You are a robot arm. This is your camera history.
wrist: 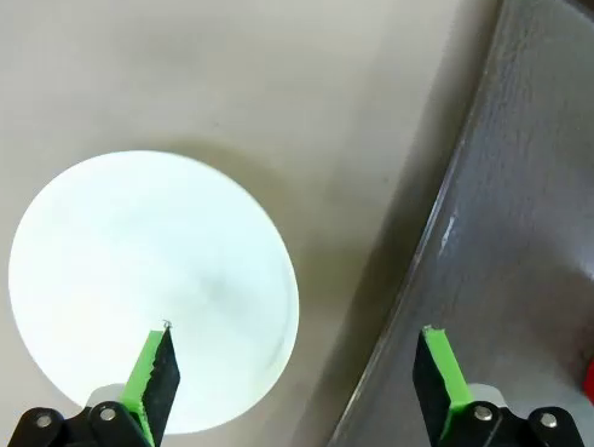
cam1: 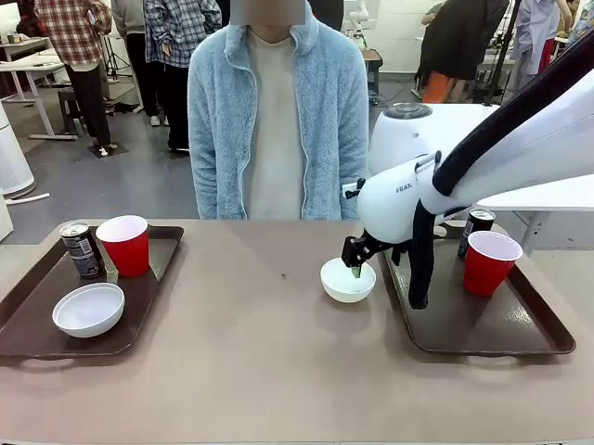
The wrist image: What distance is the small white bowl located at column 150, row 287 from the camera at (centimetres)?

14.7cm

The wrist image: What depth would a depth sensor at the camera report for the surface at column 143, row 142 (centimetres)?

18.2cm

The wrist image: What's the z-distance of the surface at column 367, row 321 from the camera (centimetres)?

20.6cm

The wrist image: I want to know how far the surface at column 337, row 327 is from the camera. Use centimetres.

20.6cm

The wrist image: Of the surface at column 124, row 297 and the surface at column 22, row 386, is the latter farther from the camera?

yes

